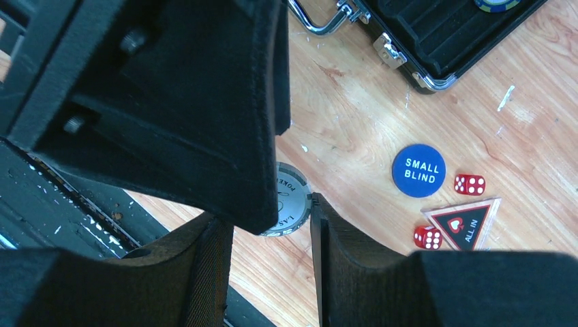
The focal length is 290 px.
The blue SMALL BLIND button seen at (418, 170) has a depth from the camera of two hundred sixty millimetres.
The camera is separated from the grey poker chip seen at (293, 205) by one hundred forty-six millimetres.
For the blue SMALL BLIND button seen at (418, 170), the width is forty-nine millimetres.
